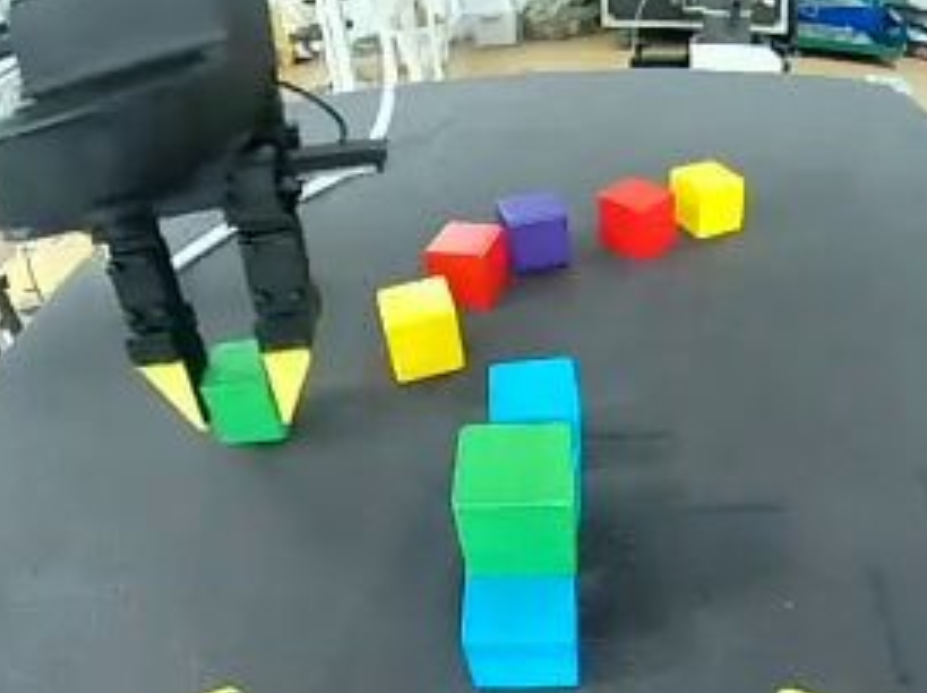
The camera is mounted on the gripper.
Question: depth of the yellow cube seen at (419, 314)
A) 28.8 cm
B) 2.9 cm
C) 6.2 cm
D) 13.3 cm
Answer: A

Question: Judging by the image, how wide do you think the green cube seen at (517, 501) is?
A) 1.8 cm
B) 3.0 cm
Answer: B

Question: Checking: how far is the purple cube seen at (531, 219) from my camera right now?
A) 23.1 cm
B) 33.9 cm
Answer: B

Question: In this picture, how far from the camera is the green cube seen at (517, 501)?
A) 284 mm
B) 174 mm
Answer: B

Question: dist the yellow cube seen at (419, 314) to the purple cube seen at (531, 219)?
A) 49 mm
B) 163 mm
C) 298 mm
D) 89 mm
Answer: D

